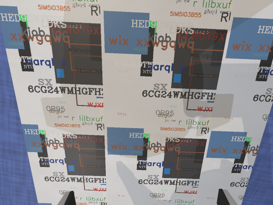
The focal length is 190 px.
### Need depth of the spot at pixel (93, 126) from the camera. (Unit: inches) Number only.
7

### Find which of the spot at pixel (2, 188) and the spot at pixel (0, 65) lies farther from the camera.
spot at pixel (2, 188)

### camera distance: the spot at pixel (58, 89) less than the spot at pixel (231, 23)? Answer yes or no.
No.

